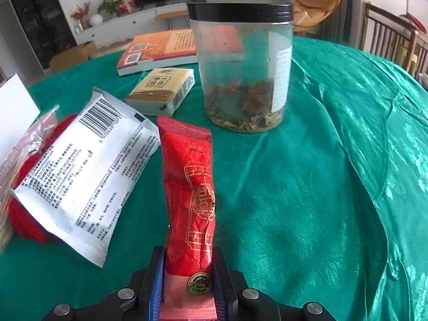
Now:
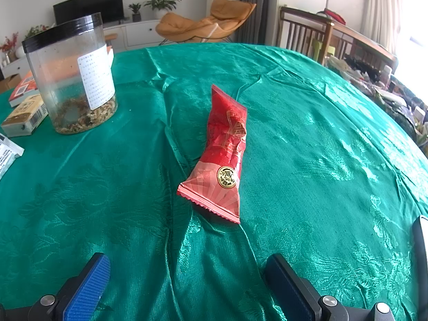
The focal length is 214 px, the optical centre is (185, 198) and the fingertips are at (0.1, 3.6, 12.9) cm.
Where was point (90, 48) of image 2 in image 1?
[286, 43]
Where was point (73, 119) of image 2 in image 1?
[234, 112]
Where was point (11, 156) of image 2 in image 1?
[157, 144]
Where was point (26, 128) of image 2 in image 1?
[167, 108]
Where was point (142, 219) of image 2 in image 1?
[347, 262]
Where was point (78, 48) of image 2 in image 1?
[272, 38]
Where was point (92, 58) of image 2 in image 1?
[287, 55]
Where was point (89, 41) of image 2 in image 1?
[286, 35]
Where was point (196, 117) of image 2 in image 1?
[363, 147]
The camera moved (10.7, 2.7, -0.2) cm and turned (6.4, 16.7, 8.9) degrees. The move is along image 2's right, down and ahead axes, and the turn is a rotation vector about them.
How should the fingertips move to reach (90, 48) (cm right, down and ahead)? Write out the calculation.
In image 1: (286, 43)
Lens distortion: too large to triangulate
Depth by eye ≈ 14.6 cm
Right of the camera ≈ -8.7 cm
Down from the camera ≈ -13.7 cm
Offset = (right, down, depth) − fingertips = (-8.7, -13.7, 14.6) − (0.1, 3.6, 12.9) = (-8.8, -17.3, 1.7) cm
Between the fingers? no
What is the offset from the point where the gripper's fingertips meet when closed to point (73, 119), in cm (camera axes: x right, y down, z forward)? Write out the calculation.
In image 1: (234, 112)
Lens distortion: too large to triangulate
Depth by eye ≈ 18.9 cm
Right of the camera ≈ -11.6 cm
Down from the camera ≈ -8.2 cm
Offset = (right, down, depth) − fingertips = (-11.6, -8.2, 18.9) − (0.1, 3.6, 12.9) = (-11.7, -11.8, 6.0) cm
Between the fingers? no
